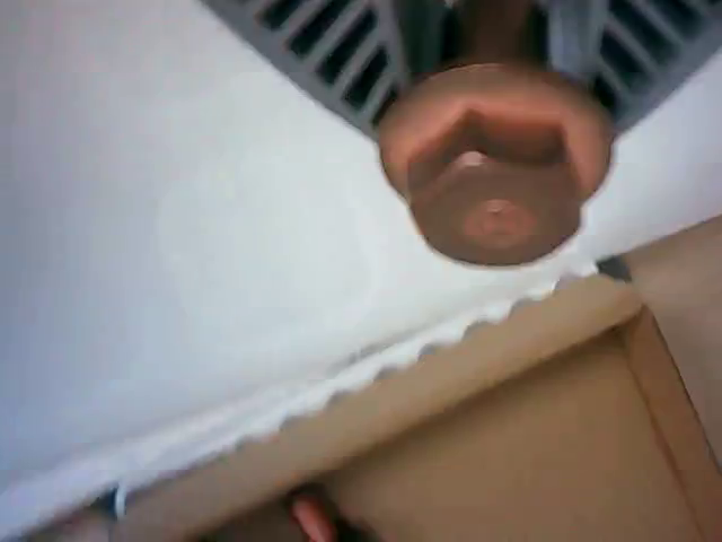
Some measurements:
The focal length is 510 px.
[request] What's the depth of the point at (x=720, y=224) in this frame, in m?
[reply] The camera is 0.268 metres from the point at (x=720, y=224).
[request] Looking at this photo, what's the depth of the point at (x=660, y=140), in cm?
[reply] It's roughly 26.7 centimetres from the lens.
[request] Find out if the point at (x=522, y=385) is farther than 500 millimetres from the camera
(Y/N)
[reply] N
